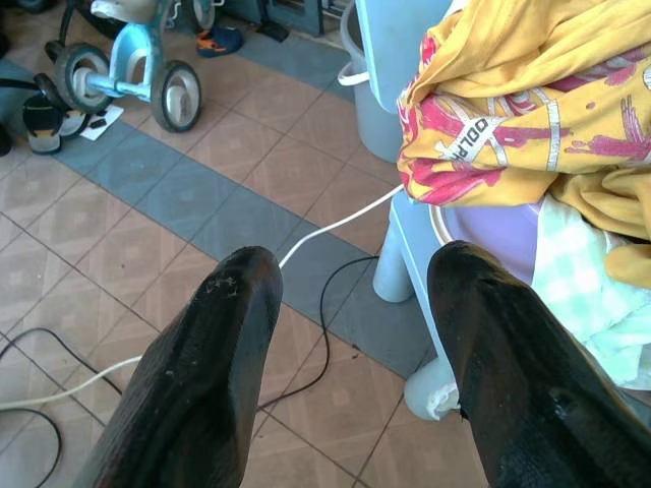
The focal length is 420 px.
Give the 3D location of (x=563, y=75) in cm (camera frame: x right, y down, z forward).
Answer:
(12.7, -9.0, 22.1)

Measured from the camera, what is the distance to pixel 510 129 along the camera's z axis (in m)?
0.225

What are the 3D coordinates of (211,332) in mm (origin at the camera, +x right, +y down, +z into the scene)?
(-18, 14, 63)

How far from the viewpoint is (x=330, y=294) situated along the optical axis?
895 mm

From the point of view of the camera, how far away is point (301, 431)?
0.784 metres

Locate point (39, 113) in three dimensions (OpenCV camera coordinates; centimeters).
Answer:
(-77.4, -34.3, 109.7)

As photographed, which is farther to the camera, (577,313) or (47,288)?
(47,288)

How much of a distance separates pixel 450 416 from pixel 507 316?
2.678 ft

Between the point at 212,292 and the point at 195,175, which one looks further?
the point at 195,175

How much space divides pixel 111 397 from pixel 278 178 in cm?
59.8

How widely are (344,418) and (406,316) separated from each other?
0.778ft

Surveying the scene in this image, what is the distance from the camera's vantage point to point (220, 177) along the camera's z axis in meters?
1.036

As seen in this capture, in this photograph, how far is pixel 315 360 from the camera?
2.751 feet

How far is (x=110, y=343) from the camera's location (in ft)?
2.852

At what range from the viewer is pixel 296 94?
1135 mm

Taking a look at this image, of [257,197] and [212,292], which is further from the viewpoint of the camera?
[257,197]

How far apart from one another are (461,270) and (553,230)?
0.656 feet

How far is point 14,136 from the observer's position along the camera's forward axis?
111.3 cm

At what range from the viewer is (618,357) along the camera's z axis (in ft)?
0.838

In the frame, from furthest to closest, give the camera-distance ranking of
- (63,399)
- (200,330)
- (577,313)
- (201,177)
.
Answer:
(201,177), (63,399), (577,313), (200,330)

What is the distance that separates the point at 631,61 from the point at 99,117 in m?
1.239

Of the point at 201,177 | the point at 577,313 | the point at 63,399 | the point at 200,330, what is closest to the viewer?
the point at 200,330

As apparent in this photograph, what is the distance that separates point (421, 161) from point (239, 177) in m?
0.798
